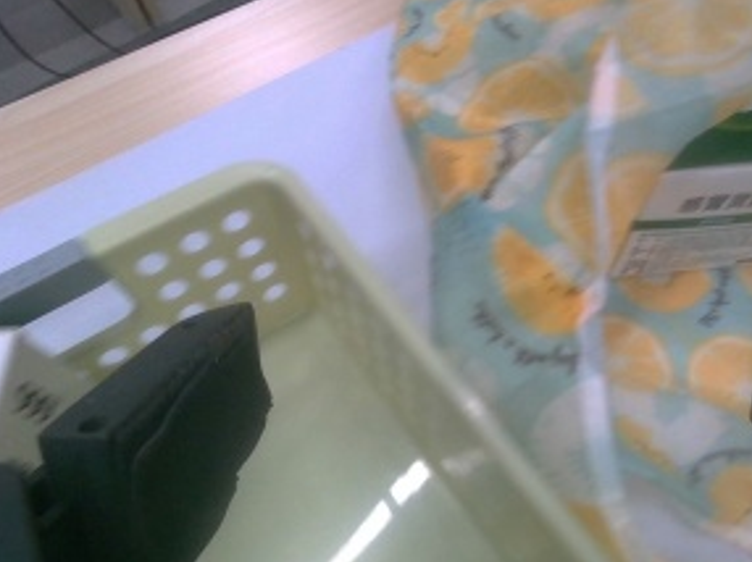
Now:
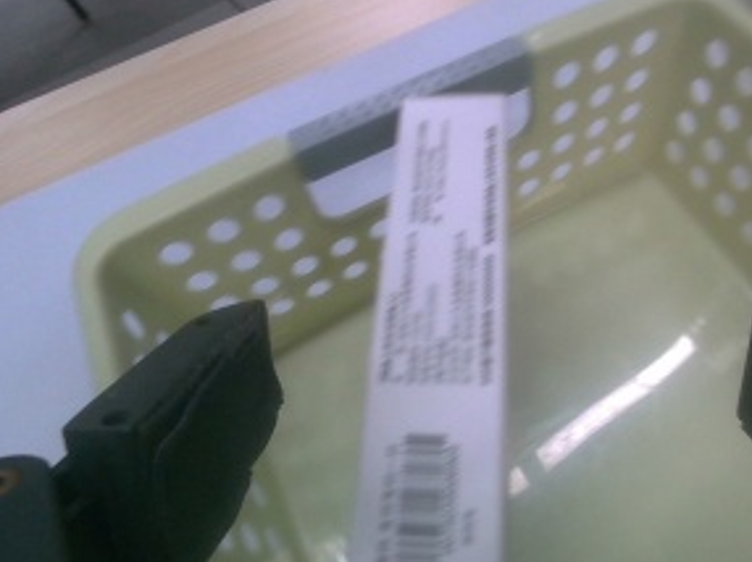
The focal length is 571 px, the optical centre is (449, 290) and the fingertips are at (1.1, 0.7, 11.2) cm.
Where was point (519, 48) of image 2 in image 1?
[79, 252]
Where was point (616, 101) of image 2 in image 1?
[237, 267]
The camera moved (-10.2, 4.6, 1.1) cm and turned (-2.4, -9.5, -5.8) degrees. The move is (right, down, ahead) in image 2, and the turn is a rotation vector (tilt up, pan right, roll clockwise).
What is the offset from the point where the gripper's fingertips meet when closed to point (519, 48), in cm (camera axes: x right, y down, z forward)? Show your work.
Match in image 1: (79, 252)
Lens distortion: small
Corrected for the turn = (79, 252) rotated by (2.4, 9.5, 5.8) degrees = (206, 202)
Disparity in x = 206 - 519 = -313 px
Pixels from centre = 206 - 449 = -243 px
Depth = (focal length * move right - pixels from centre * move ahead) / disparity = (571 * (-10.2) - (-243) * 1.1) / (-313) = (-5824.2 - (-267.3)) / (-313) = -5556.9 / (-313) = 17.8 cm
Right of the camera = (x - centre x) * depth / focal length = (519 - 449) * 17.8 / 571 = 2.2 cm
Down from the camera = (y - centre y) * depth / focal length = (48 - 290) * 17.8 / 571 = -7.5 cm
Offset = (right, down, depth) - fingertips = (2.2, -7.5, 17.8) - (1.1, 0.7, 11.2) = (1.1, -8.2, 6.6) cm
If I closed now, would that point be between the fingertips? no
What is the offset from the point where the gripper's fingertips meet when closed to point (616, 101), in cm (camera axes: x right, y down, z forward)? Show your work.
Match in image 1: (237, 267)
Lens distortion: small
Corrected for the turn = (237, 267) rotated by (2.4, 9.5, 5.8) degrees = (343, 229)
Disparity in x = 343 - 616 = -273 px
Pixels from centre = 343 - 449 = -106 px
Depth = (focal length * move right - pixels from centre * move ahead) / disparity = (571 * (-10.2) - (-106) * 1.1) / (-273) = (-5824.2 - (-116.6)) / (-273) = -5707.6 / (-273) = 20.9 cm
Right of the camera = (x - centre x) * depth / focal length = (616 - 449) * 20.9 / 571 = 6.1 cm
Down from the camera = (y - centre y) * depth / focal length = (101 - 290) * 20.9 / 571 = -6.9 cm
Offset = (right, down, depth) - fingertips = (6.1, -6.9, 20.9) - (1.1, 0.7, 11.2) = (5.0, -7.6, 9.7) cm
If I closed now, would that point be between the fingertips? no
